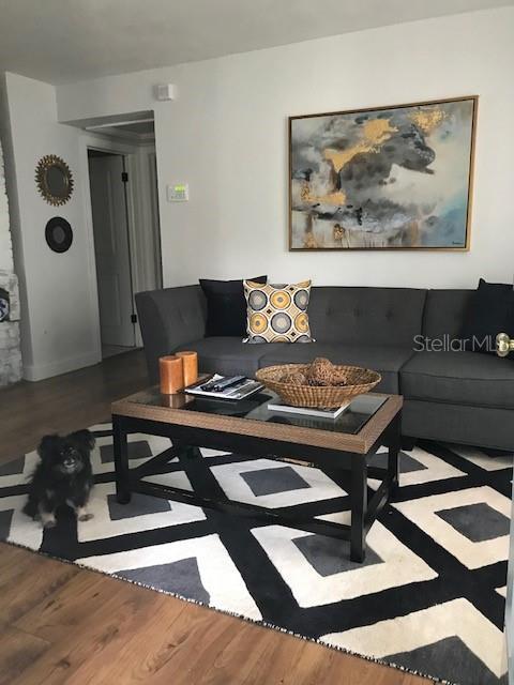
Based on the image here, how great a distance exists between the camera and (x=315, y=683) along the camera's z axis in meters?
1.38

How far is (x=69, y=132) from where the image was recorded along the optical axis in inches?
188

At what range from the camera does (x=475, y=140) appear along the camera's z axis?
333 cm

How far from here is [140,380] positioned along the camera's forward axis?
4.50 metres

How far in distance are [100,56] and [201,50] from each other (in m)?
0.73

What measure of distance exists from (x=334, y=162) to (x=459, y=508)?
2406mm

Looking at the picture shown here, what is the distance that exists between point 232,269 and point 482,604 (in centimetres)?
299

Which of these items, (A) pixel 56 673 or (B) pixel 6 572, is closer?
(A) pixel 56 673

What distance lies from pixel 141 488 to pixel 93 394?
6.47ft

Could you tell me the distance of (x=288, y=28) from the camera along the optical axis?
3445mm

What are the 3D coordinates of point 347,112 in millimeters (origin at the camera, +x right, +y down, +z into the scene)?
(595, -1510, 3631)

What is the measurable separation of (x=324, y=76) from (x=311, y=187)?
0.72m

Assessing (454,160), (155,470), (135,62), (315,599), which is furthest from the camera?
(135,62)

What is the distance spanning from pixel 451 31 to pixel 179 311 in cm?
235

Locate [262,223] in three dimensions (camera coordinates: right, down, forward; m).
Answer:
(0.04, -0.87, 4.04)

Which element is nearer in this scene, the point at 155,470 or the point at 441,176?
the point at 155,470

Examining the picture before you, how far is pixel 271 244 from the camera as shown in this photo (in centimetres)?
403

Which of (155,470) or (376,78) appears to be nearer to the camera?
(155,470)

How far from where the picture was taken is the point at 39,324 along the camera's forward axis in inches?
181

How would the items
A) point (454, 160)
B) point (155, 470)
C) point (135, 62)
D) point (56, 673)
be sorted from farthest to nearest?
point (135, 62) → point (454, 160) → point (155, 470) → point (56, 673)

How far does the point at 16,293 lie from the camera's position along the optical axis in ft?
14.5

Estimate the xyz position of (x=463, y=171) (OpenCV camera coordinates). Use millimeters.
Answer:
(1260, -1044, 3375)

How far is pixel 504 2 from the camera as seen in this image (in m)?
3.11
